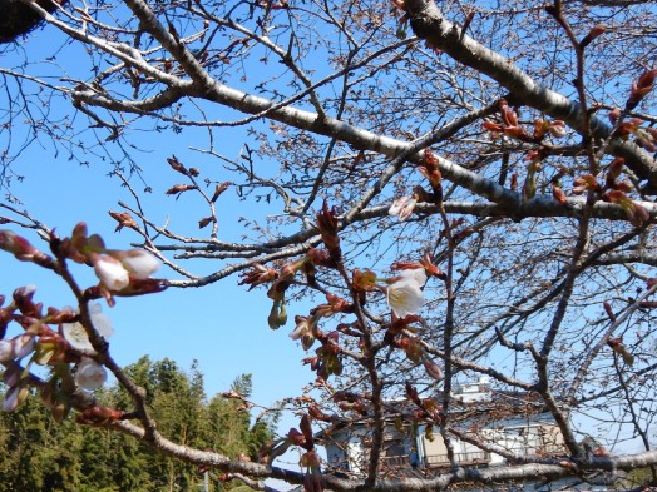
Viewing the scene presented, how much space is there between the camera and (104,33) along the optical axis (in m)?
3.36

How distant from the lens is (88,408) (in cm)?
93

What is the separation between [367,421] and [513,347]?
1090 mm

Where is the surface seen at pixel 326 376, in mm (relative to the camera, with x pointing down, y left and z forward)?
(211, 3, 1310)

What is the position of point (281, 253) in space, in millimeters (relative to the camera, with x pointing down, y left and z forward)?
(29, 159, 2786)

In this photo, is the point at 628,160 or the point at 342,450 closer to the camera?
the point at 342,450

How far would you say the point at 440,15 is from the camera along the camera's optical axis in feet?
8.52

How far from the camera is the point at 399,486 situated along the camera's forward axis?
54.9 inches

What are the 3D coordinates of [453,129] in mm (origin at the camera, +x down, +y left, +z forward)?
(-471, -510, 3418)

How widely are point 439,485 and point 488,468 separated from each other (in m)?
0.18

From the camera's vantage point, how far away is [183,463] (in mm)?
1183

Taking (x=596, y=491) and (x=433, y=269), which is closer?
(x=433, y=269)

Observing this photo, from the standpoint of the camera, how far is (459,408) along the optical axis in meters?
2.98

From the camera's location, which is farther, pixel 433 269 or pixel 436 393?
pixel 436 393

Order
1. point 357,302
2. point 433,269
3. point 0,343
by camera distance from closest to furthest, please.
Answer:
point 0,343
point 357,302
point 433,269

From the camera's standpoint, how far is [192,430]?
1323 inches

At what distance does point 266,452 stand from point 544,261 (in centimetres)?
377

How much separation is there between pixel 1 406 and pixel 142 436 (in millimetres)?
192

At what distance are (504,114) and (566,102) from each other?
4.08ft

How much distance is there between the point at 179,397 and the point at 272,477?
36.4 m

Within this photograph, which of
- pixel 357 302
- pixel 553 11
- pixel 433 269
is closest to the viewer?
pixel 357 302

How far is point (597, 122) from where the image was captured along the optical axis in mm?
2951

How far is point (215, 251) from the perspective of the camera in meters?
3.37
